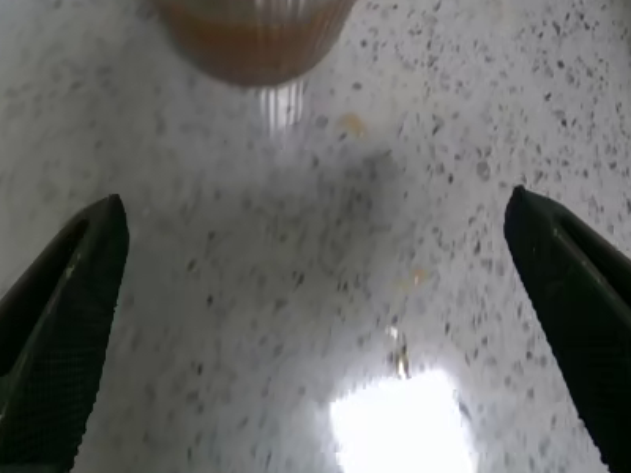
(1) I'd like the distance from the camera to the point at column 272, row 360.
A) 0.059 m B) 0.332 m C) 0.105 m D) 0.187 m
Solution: D) 0.187 m
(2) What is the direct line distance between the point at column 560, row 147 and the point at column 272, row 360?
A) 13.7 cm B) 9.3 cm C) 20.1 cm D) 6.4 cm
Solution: A) 13.7 cm
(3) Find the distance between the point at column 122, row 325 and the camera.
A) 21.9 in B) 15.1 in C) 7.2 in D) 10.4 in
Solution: C) 7.2 in
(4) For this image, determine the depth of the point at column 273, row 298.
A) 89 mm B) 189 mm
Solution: B) 189 mm
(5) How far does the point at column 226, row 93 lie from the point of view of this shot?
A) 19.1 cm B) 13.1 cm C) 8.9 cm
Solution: A) 19.1 cm
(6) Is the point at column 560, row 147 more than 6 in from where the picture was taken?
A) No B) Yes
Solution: B) Yes
